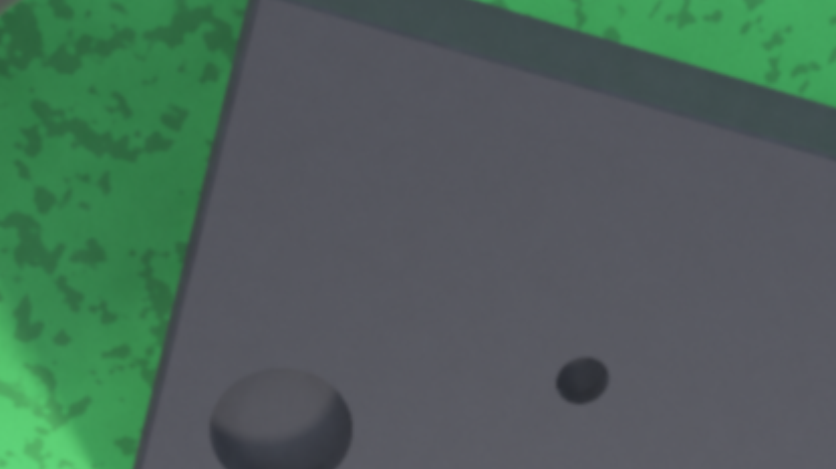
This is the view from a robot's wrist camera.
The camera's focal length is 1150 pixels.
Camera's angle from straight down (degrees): 22°
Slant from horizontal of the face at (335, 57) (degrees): 0°
